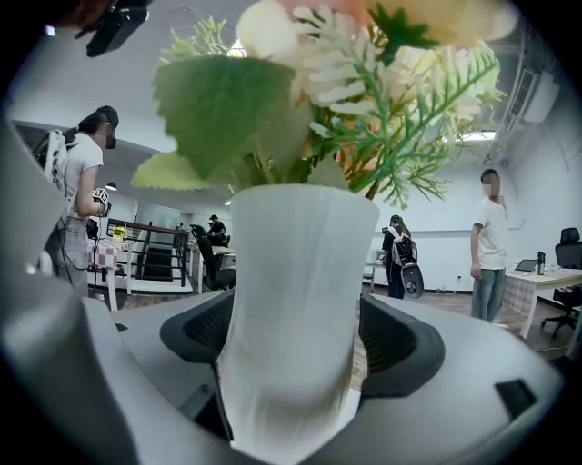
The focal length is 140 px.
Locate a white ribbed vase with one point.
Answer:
(296, 309)

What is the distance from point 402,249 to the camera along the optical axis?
58.90 inches
